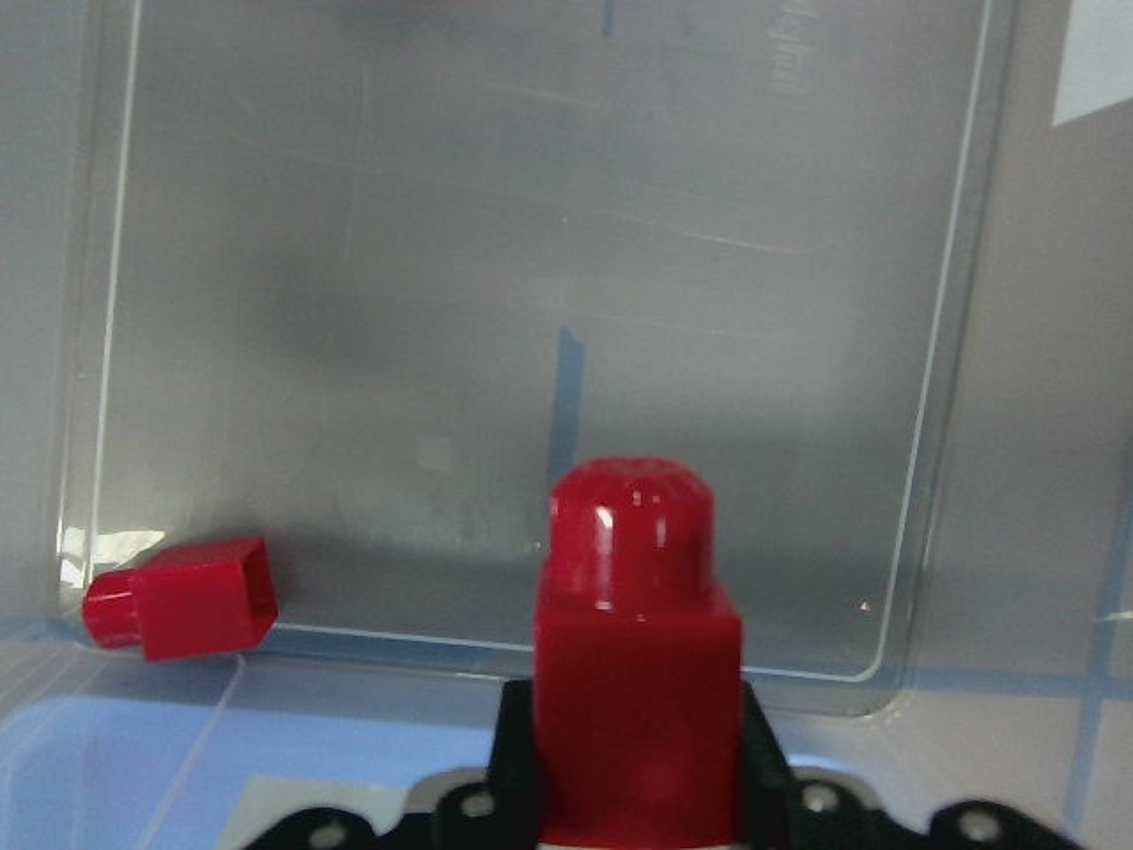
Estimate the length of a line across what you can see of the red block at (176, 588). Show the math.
Real size ≈ 3.9 cm
Edges: (172, 547), (185, 656)
Size in pixels = √((185 - 172)² + (656 - 547)²) = 110 px
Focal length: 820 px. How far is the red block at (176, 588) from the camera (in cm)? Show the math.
Distance = focal length · real size / size in pixels = 820 · 3.9 / 110 = 29.1 cm
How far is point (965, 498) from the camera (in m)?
0.33
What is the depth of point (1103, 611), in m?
0.34
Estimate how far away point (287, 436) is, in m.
0.30
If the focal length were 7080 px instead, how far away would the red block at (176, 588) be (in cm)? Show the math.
Distance = focal length · real size / size in pixels = 7080 · 3.9 / 110 = 251.0 cm
